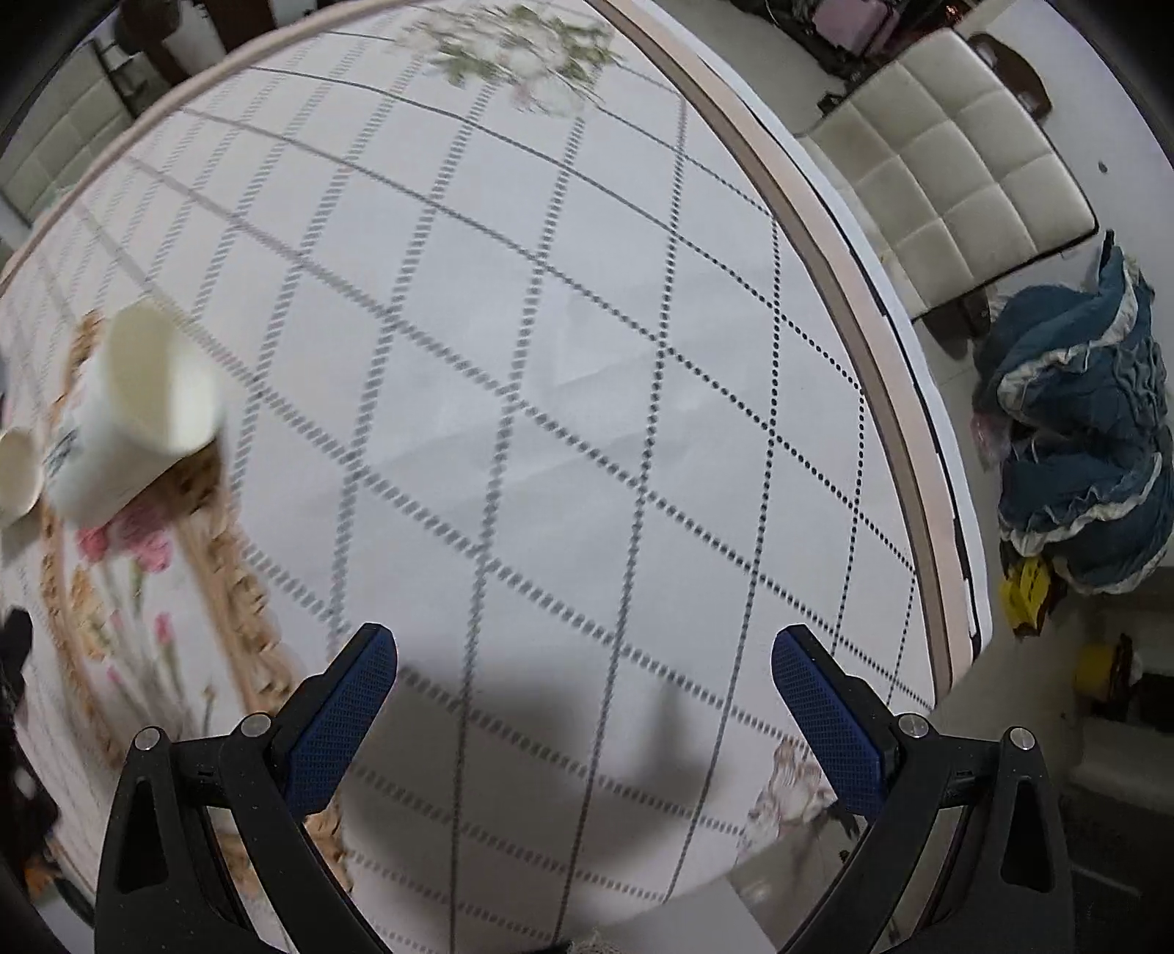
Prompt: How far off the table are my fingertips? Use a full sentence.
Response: To bring its tips level with the table, the hand must descend 4.2 centimetres.

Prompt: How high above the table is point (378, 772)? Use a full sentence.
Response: Measured up from the table, point (378, 772) is at 0.0 centimetres.

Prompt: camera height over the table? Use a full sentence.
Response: The lens's height over the table is 17.1 centimetres.

